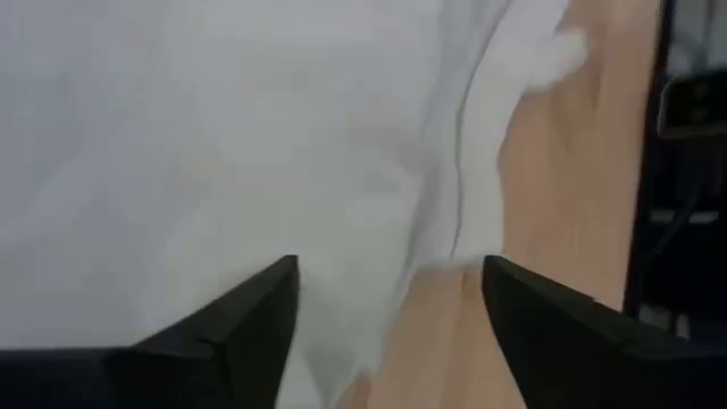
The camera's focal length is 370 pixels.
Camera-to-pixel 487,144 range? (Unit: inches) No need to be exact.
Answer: about 8 in
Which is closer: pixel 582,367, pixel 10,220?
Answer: pixel 582,367
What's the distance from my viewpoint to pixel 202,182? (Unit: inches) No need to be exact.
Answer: about 6 in
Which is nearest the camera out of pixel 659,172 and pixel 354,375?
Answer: pixel 354,375
